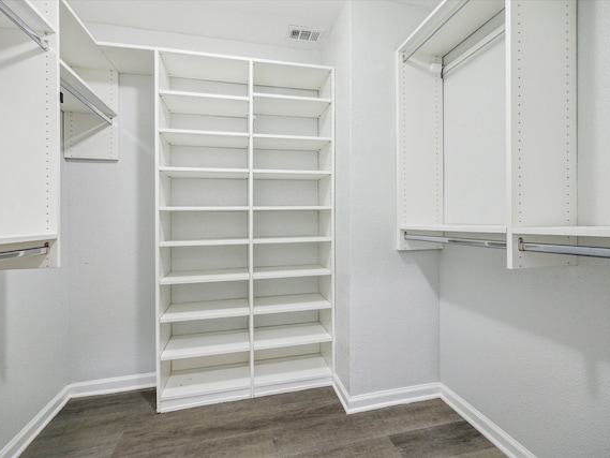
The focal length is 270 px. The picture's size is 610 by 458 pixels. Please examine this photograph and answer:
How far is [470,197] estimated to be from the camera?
1624 millimetres

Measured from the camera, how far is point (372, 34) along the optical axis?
5.67 ft

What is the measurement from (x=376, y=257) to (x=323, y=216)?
0.56m

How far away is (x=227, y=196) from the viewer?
2.07 meters

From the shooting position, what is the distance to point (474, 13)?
1408mm

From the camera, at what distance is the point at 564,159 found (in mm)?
1143

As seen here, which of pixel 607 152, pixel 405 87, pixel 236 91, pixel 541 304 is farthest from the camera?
pixel 236 91

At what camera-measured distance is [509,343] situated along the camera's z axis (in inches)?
56.4

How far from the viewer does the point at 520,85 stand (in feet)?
3.59

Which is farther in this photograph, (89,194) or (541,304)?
(89,194)

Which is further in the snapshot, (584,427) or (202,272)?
(202,272)

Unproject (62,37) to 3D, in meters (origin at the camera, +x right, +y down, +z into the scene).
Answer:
(-1.37, -1.09, 1.50)

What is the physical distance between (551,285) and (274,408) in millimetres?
1646

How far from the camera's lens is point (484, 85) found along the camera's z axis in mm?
1522

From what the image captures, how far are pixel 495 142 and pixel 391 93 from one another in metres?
0.67

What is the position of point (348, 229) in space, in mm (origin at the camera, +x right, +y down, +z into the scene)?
(272, 1, 1730)

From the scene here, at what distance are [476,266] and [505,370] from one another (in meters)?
0.54

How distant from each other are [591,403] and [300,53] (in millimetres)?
2619

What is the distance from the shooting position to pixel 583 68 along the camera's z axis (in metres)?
1.13

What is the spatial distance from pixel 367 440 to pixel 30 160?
2130mm

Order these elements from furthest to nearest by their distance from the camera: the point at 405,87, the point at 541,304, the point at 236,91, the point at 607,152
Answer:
the point at 236,91 → the point at 405,87 → the point at 541,304 → the point at 607,152

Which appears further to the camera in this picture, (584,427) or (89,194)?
(89,194)

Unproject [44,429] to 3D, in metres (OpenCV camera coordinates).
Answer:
(-1.52, 1.17, 1.54)
